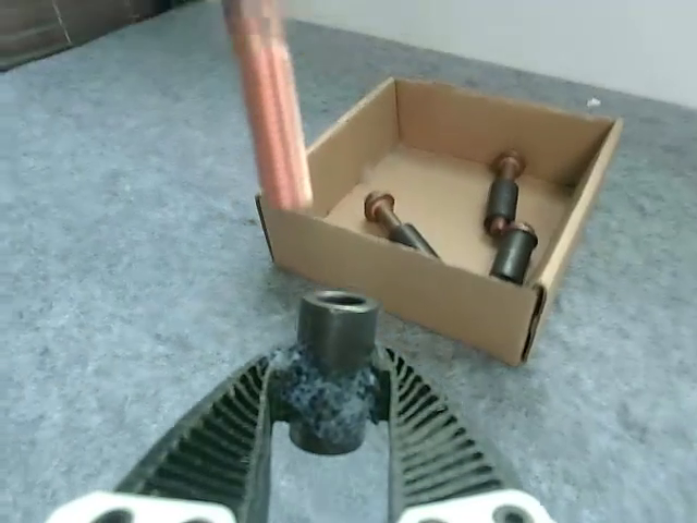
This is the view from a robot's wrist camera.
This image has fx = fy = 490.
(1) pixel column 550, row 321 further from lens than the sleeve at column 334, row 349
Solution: yes
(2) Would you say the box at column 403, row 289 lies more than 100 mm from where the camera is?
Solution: yes
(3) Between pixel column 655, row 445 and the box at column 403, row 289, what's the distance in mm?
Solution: 123 mm
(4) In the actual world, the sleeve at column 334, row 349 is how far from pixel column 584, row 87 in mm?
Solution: 413 mm
